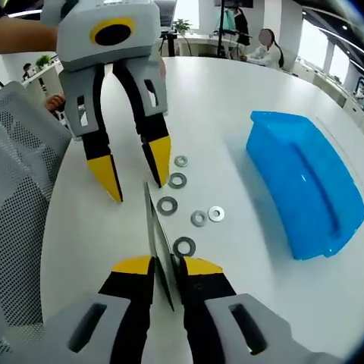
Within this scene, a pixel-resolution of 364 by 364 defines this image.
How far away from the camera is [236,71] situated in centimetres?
42.1

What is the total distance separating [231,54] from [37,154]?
2388 millimetres

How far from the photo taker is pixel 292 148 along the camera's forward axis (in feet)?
0.67

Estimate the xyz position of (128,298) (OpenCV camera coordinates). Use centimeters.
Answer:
(-2.3, 5.3, 5.6)

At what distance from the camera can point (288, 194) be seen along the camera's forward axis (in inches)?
5.16

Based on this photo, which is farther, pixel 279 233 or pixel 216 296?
pixel 279 233

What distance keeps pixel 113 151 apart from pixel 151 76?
11.0 centimetres

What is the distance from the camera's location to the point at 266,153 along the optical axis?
15.7 centimetres

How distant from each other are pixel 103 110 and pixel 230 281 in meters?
0.32

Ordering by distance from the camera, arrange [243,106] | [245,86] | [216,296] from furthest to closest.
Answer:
[245,86] → [243,106] → [216,296]

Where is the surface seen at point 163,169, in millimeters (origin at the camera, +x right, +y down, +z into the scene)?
(-17, -12, 148)

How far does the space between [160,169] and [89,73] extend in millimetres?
110

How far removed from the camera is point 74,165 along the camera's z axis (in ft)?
0.58

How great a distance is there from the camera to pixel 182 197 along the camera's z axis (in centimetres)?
15.7

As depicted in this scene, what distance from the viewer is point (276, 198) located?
151 mm

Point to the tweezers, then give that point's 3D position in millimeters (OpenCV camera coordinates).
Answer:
[154,220], at (-24, 35, 142)

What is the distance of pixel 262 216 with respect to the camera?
0.15 m

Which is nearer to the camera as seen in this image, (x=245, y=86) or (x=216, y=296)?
(x=216, y=296)
